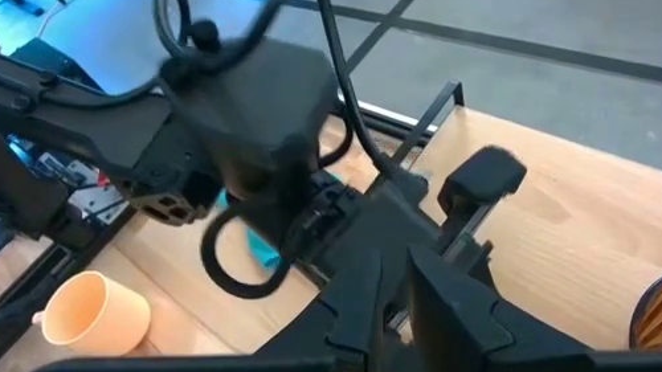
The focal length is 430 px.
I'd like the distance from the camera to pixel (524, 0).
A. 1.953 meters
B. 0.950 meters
A. 1.953 meters

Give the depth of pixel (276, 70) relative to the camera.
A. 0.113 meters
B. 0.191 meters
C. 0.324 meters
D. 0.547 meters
B. 0.191 meters

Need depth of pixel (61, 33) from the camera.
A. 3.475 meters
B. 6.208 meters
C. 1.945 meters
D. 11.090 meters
A. 3.475 meters

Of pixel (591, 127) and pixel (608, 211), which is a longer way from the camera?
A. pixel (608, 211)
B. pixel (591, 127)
B. pixel (591, 127)

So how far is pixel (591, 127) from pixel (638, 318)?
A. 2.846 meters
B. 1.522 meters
B. 1.522 meters

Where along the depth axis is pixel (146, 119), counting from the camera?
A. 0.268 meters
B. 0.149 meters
A. 0.268 meters

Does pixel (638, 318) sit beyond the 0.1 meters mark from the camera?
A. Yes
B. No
A. Yes

